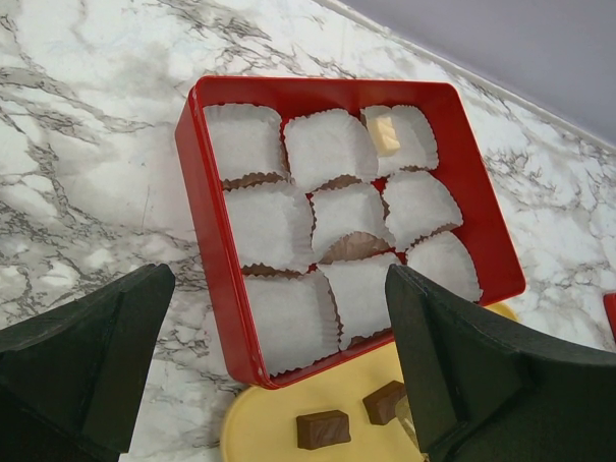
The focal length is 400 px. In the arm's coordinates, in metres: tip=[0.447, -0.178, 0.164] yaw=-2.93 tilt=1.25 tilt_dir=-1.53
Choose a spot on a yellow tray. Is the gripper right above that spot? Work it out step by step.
Yellow tray: pixel (260, 430)
Spot straight below the gripper: (188, 316)
Offset right in the picture: about 0.054 m
Offset up in the picture: about -0.074 m
Picture right, in the arm's axes = (cos(yaw), sin(yaw)) = (cos(-2.93), sin(-2.93)) = (-0.978, -0.210)
Picture up, in the arm's axes = (-sin(yaw), cos(yaw)) = (0.210, -0.978)
Move = offset right * picture right + offset up * picture up = 0.054 * (-0.978, -0.210) + (-0.074) * (0.210, -0.978) = (-0.068, 0.061) m
Target = tip + move = (0.447, -0.178) + (-0.068, 0.061) = (0.379, -0.117) m
Length of the move = sqrt((-0.068)^2 + 0.061^2) = 0.091 m
Lined up (within 0.02 m)? 0.091 >= 0.02, so no
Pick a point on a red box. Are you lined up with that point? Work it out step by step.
Red box: pixel (293, 97)
Spot straight below the gripper: (188, 316)
Offset right in the picture: about 0.058 m
Offset up in the picture: about 0.167 m
Picture right, in the arm's axes = (cos(yaw), sin(yaw)) = (cos(-2.93), sin(-2.93)) = (-0.978, -0.210)
Picture up, in the arm's axes = (-sin(yaw), cos(yaw)) = (0.210, -0.978)
Move = offset right * picture right + offset up * picture up = 0.058 * (-0.978, -0.210) + 0.167 * (0.210, -0.978) = (-0.022, -0.176) m
Target = tip + move = (0.447, -0.178) + (-0.022, -0.176) = (0.425, -0.354) m
Length of the move = sqrt((-0.022)^2 + (-0.176)^2) = 0.177 m
Lined up (within 0.02 m)? 0.177 >= 0.02, so no
